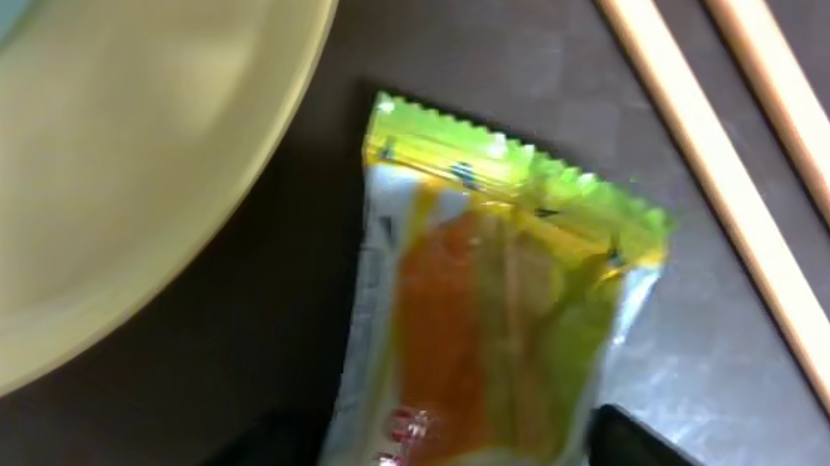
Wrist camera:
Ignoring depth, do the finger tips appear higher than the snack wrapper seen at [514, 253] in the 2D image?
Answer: No.
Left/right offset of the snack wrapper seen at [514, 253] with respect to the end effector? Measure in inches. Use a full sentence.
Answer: Taken left-right from the claw, the snack wrapper seen at [514, 253] is located 0.5 in right.
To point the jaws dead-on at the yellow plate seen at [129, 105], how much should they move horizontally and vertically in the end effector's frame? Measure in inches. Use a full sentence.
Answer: To line the gripper up with the yellow plate seen at [129, 105] in its own frame, it should move 2.2 in left and 2.3 in up.
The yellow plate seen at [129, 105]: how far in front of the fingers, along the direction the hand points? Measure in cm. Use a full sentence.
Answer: The forward offset of the yellow plate seen at [129, 105] from the gripper's fingertips along the tool axis is 2.1 cm.
